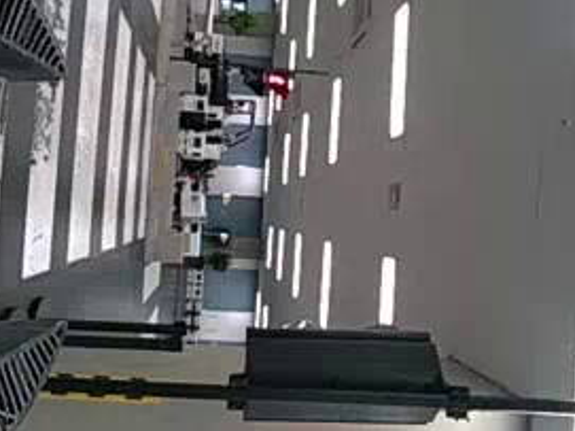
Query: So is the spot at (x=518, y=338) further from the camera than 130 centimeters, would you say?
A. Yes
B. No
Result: A. Yes
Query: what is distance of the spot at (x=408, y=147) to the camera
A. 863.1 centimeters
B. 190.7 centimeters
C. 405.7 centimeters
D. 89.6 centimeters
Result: C. 405.7 centimeters
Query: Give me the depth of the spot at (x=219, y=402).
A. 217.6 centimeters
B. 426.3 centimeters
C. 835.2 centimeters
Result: A. 217.6 centimeters
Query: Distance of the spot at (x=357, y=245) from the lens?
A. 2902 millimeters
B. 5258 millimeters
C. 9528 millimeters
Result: B. 5258 millimeters
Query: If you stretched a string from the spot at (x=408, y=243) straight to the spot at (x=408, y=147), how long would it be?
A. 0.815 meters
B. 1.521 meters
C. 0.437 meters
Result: A. 0.815 meters
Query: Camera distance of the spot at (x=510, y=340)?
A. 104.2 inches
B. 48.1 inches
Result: A. 104.2 inches
